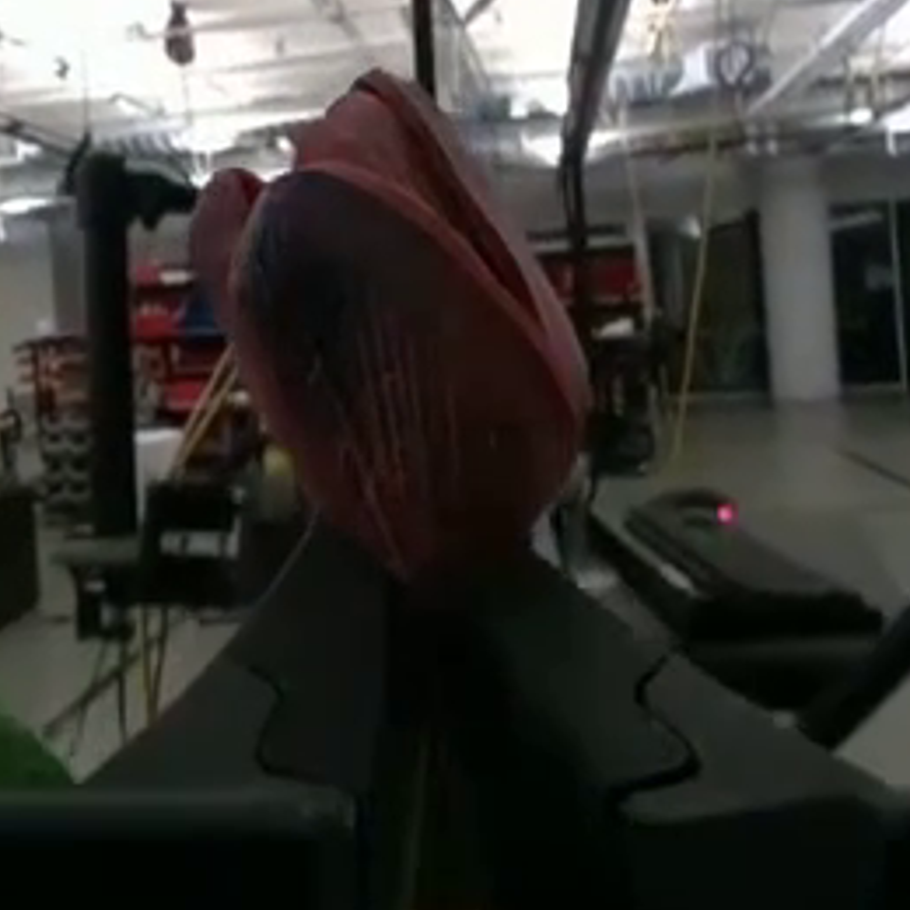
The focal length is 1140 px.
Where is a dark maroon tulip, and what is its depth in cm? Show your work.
Location: (400, 358)
Opposite edges: (263, 422), (529, 259)
Size in the image = sqrt((529 - 263)^2 + (422 - 259)^2) = 312 px
Physical size: about 2.5 cm
Distance from the camera = focal length * physical size / size in the image = 1140 * 2.5 / 312 = 9.1 cm
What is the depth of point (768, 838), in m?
0.043
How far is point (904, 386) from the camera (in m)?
4.251
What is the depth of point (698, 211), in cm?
425.2
